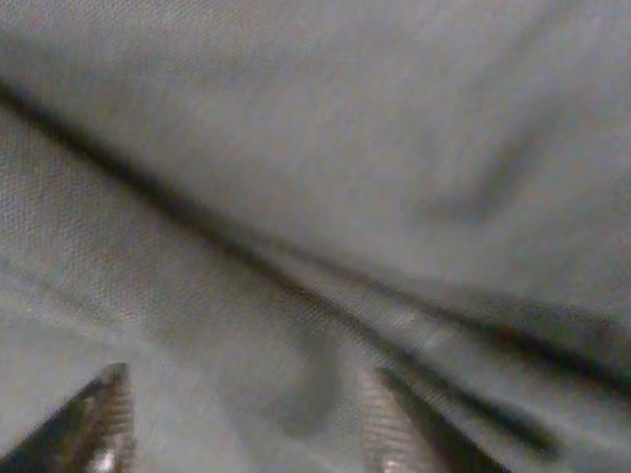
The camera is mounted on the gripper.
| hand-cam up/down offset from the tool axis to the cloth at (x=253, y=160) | 3 cm up |
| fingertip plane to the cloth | 4 cm |
